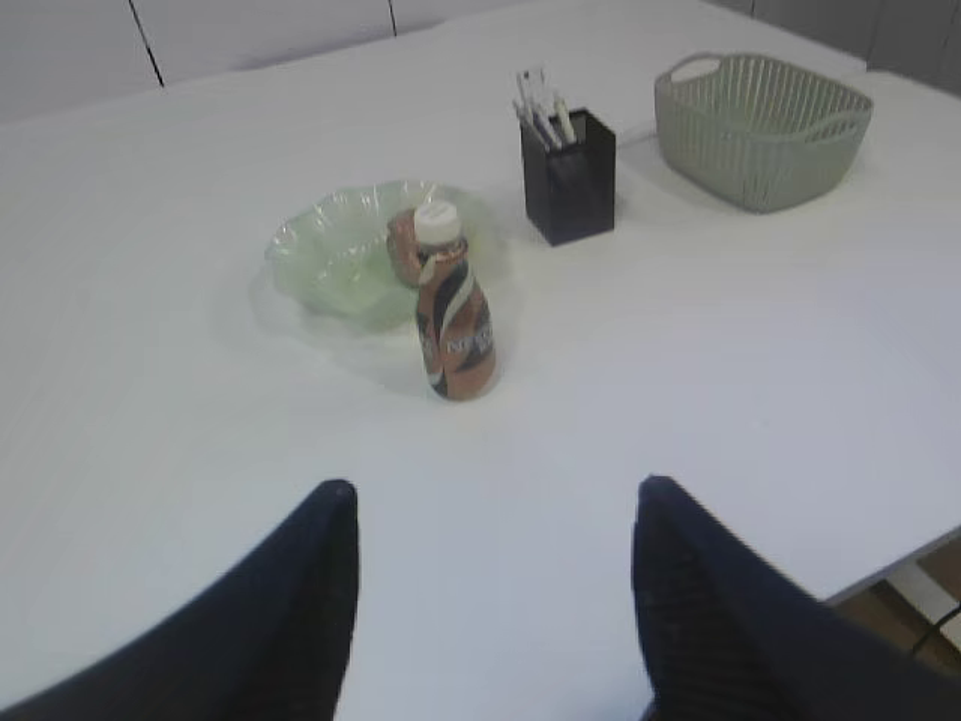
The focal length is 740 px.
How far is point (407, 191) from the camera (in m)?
0.763
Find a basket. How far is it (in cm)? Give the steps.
Location: (756, 143)
Endpoints: (654, 93), (847, 166)
Span in pixels = sqrt((847 - 654)^2 + (166 - 93)^2) = 206 px
True span: about 21.1 cm
Distance from the camera = focal length * true span / span in pixels = 740 * 21.1 / 206 = 75.8 cm
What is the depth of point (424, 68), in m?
1.156
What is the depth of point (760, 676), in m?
0.070
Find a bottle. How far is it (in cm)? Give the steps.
Location: (455, 331)
Endpoints: (418, 306), (482, 294)
Span in pixels = sqrt((482 - 418)^2 + (306 - 294)^2) = 65 px
True span: about 4.8 cm
Distance from the camera = focal length * true span / span in pixels = 740 * 4.8 / 65 = 54.6 cm
